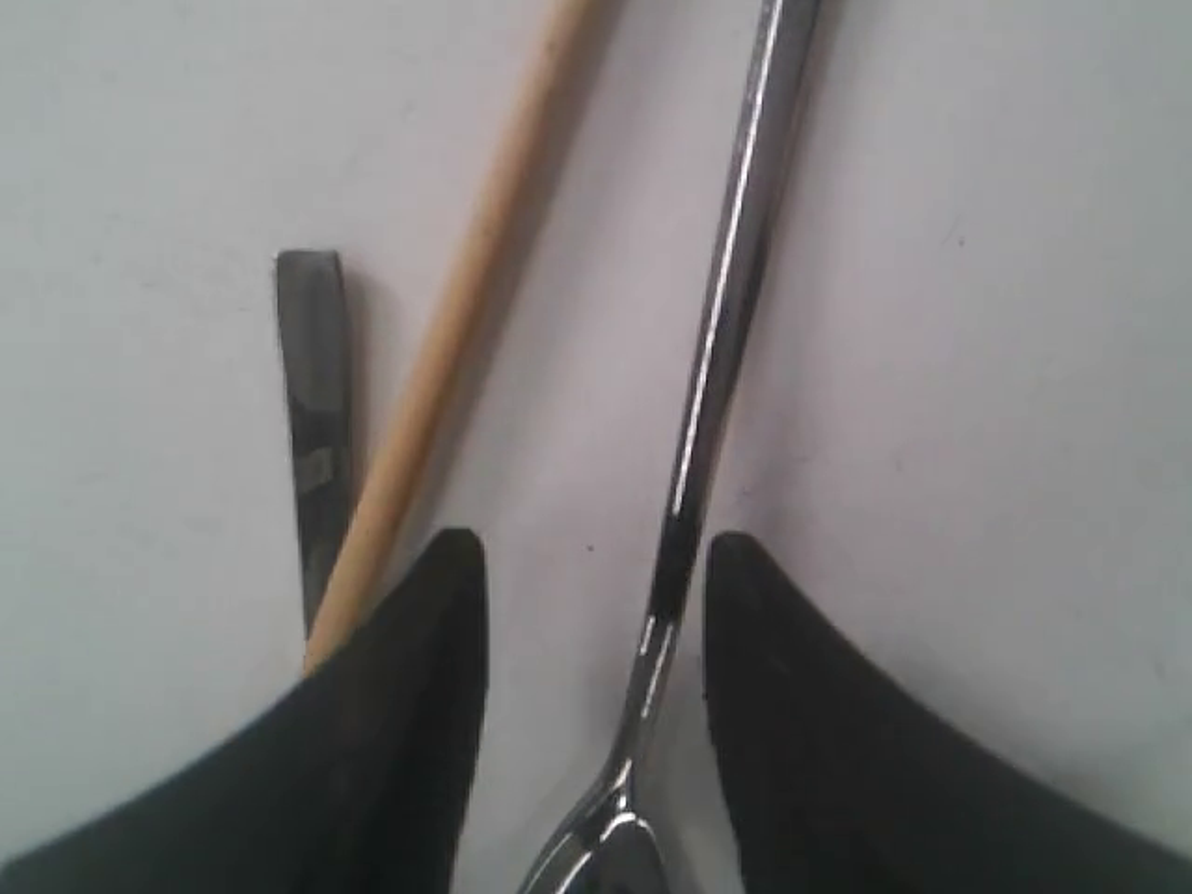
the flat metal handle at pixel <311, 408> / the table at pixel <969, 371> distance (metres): 0.099
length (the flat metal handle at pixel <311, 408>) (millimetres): 50
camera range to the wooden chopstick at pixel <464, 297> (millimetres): 139
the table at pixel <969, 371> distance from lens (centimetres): 13.6
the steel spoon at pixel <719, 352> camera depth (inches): 5.4
